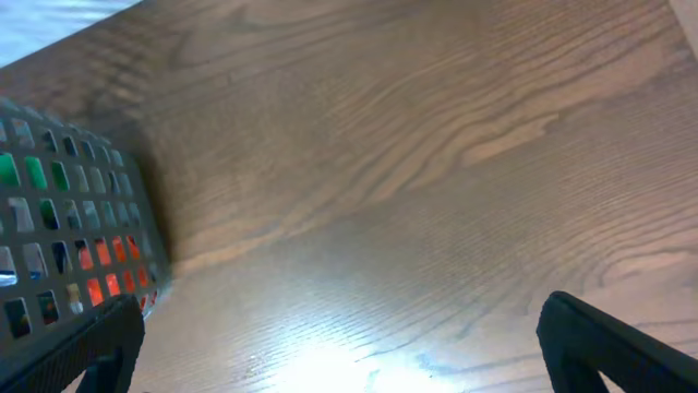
> camera distance: the spot at pixel column 55, row 81 less than the spot at pixel column 497, row 306?
[A] Yes [B] No
[B] No
> Please report how much more distance separates the camera from the spot at pixel column 605, row 171 than from the spot at pixel column 92, row 343.
[A] 31.7 cm [B] 12.7 cm [C] 20.1 cm
[A] 31.7 cm
> Can you tell how far the spot at pixel column 290, row 189 is from the camera?
[A] 86.6 cm [B] 176.4 cm [C] 20.9 cm [D] 42.6 cm
[D] 42.6 cm
> distance from camera to the spot at pixel column 304, row 78?
[A] 25.2 cm [B] 14.9 cm [C] 42.7 cm [D] 8.8 cm
[C] 42.7 cm
> Along the viewing direction, how far away is the spot at pixel column 621, row 142?
[A] 38.7 cm [B] 83.3 cm
[A] 38.7 cm
> How far off is the spot at pixel column 290, row 189 from the spot at pixel column 304, row 78?
[A] 26.0 cm [B] 7.0 cm [C] 3.7 cm [D] 13.5 cm
[D] 13.5 cm
